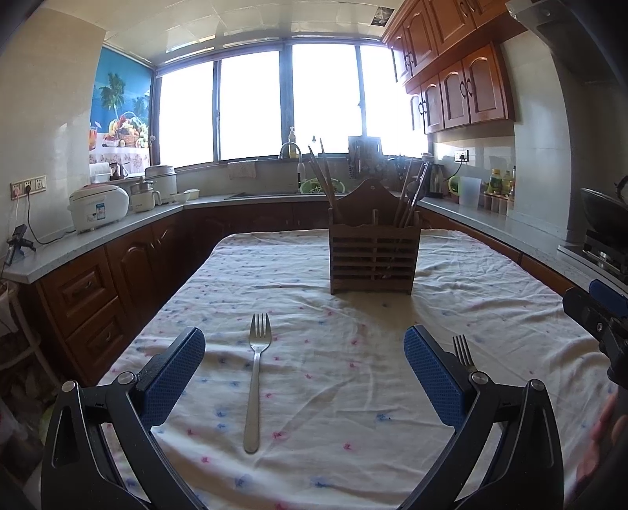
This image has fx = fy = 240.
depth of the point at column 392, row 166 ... 1.63 meters
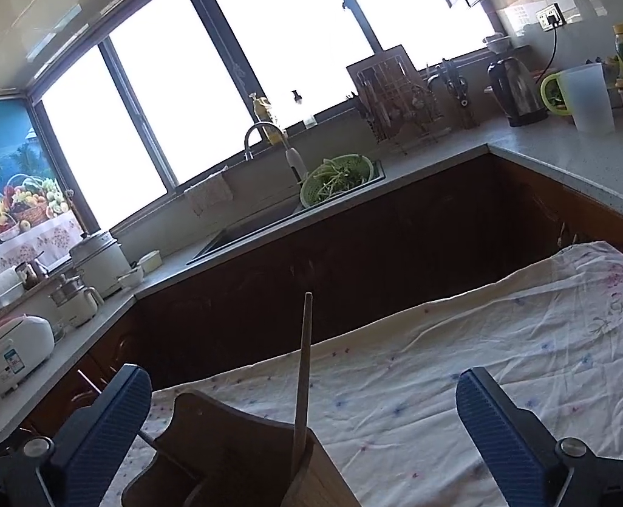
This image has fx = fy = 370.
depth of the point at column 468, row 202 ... 1.10 meters
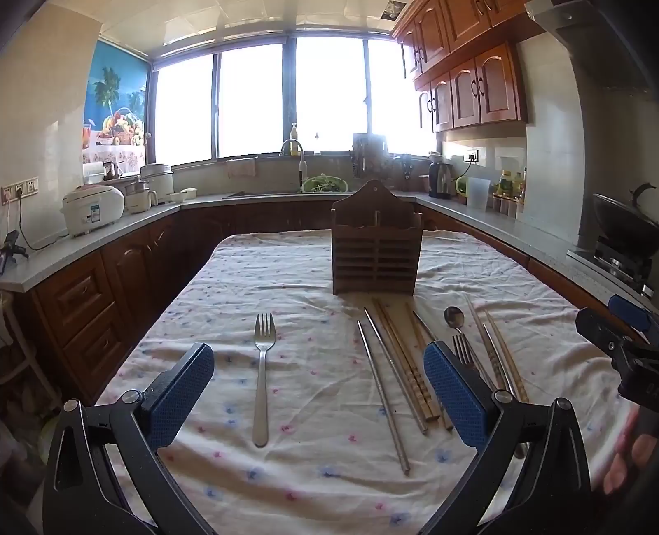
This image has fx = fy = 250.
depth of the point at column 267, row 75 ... 1.68 meters
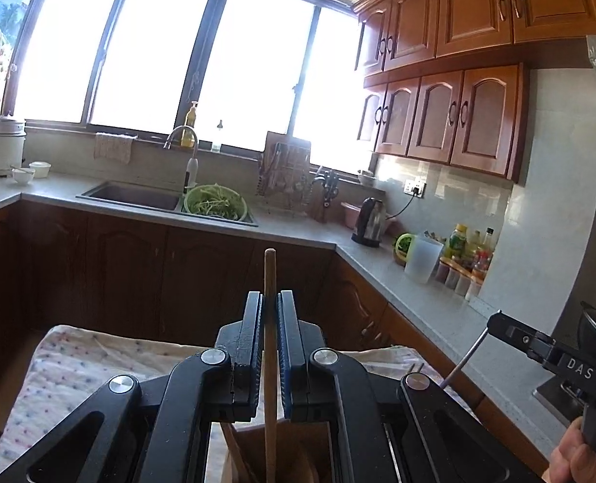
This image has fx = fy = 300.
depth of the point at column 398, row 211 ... 1.77 meters
